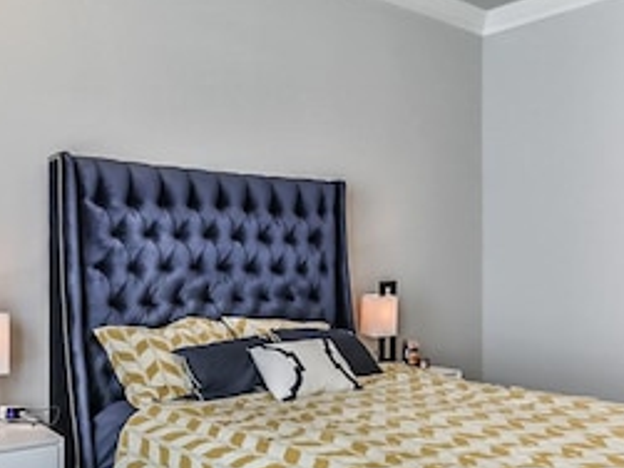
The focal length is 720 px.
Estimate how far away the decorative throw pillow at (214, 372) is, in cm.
286.1
